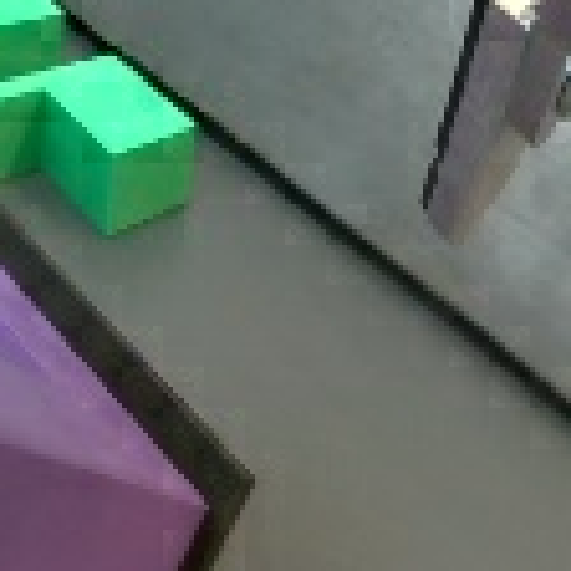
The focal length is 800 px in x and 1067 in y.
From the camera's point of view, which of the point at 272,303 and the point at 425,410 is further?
the point at 272,303

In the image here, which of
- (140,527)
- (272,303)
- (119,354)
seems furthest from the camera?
(272,303)

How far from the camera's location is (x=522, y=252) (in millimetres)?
332

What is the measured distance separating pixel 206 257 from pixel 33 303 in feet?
0.344

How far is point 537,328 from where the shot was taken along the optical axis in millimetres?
323

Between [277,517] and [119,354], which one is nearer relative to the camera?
[119,354]

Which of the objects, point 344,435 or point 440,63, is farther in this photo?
point 440,63

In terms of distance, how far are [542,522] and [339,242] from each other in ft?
0.422

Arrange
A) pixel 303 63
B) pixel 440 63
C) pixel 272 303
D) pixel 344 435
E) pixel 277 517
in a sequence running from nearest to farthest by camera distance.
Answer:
pixel 277 517 → pixel 344 435 → pixel 272 303 → pixel 440 63 → pixel 303 63

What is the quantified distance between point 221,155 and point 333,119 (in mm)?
58

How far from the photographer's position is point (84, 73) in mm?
347

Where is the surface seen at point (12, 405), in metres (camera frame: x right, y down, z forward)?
(-0.051, 0.017, 0.148)

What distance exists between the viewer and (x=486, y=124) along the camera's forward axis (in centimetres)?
11.1

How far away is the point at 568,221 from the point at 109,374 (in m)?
0.198

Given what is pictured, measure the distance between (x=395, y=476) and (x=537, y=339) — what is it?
0.275 ft

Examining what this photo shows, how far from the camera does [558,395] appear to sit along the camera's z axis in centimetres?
32.5

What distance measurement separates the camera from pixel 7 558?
147 mm

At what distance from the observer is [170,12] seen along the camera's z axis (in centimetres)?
42.3

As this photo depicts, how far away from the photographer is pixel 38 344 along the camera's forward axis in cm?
20.5

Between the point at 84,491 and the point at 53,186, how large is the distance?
0.202 metres

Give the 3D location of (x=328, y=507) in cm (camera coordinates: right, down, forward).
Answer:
(1.3, 5.2, 26.1)

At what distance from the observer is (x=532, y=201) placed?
0.336 meters

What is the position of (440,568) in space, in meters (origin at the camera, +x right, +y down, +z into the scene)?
(0.047, 0.064, 0.255)
